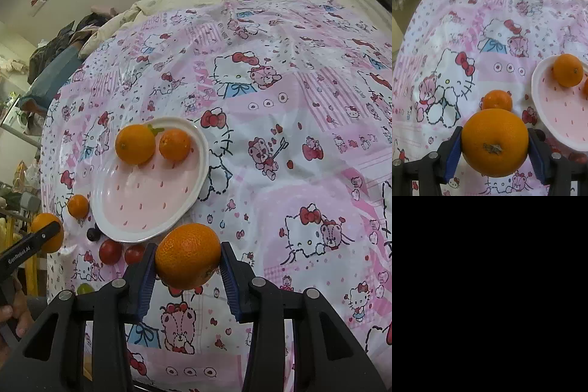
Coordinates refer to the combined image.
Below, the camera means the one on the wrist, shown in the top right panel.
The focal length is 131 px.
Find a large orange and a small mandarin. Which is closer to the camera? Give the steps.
Large orange: pixel (494, 143), depth ≈ 8.7 cm
Small mandarin: pixel (497, 100), depth ≈ 17.8 cm
Compare the depths: 8.7 < 17.8
Closer to the camera: large orange
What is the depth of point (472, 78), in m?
0.21
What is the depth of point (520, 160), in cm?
9.2
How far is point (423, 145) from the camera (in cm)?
15.7
